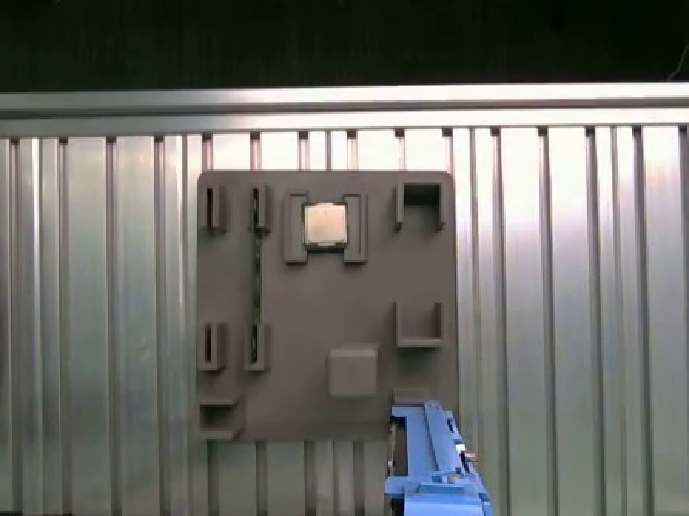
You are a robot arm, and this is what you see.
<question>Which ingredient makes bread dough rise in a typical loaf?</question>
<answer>Yeast</answer>
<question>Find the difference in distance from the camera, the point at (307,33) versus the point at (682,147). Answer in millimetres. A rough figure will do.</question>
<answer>roughly 858 mm</answer>
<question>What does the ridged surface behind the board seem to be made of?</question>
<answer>It seems to be made of bare, shiny metal, probably aluminium.</answer>
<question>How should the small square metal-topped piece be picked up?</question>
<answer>Gently, by its edges</answer>
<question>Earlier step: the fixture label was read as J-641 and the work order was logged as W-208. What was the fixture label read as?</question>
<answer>J-641</answer>
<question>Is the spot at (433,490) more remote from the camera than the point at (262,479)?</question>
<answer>no</answer>
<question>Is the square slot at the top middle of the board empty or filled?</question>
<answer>Filled</answer>
